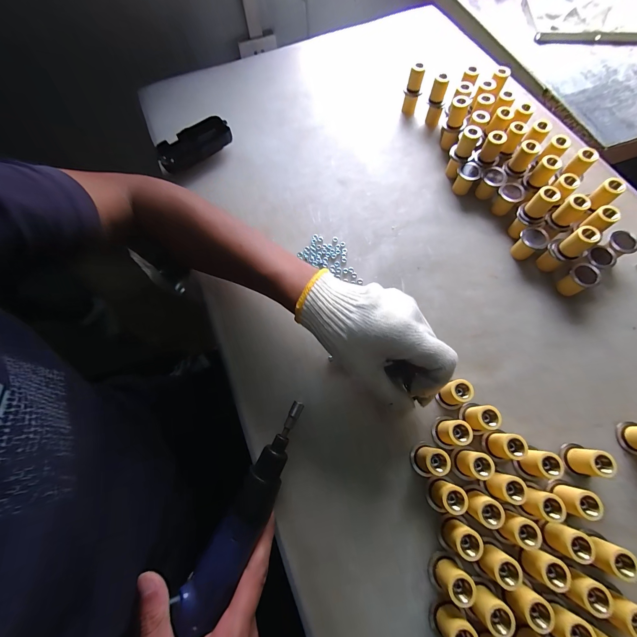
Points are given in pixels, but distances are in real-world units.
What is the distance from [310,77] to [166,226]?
434mm

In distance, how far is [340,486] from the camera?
279 millimetres

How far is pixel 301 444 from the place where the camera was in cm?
28.7

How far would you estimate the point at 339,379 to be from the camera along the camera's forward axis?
30.9 centimetres

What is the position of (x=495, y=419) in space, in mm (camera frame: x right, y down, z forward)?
(166, 95, 273)

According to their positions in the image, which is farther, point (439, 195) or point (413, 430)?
point (439, 195)

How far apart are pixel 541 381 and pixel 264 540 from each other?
12.48 inches

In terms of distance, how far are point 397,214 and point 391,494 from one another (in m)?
0.333

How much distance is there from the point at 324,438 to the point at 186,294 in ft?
1.421

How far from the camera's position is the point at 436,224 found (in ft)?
1.282

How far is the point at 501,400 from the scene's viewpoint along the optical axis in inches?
12.13

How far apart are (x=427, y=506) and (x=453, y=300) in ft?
0.722

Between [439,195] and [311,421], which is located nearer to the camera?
[311,421]

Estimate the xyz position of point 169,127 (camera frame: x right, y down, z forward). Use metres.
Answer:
(-0.262, -0.335, 0.509)

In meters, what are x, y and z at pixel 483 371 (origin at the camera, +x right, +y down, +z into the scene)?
(0.182, 0.058, 0.320)

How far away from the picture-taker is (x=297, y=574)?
252 mm

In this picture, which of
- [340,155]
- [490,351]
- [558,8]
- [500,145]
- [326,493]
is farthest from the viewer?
[558,8]

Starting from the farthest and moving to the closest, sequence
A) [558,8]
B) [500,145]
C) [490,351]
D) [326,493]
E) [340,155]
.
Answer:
[558,8] > [340,155] > [500,145] > [490,351] > [326,493]

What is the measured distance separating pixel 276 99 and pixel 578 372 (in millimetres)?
579

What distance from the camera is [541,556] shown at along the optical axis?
24.0 centimetres

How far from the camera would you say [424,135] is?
458mm

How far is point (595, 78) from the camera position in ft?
1.622

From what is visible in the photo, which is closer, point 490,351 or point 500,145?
point 490,351
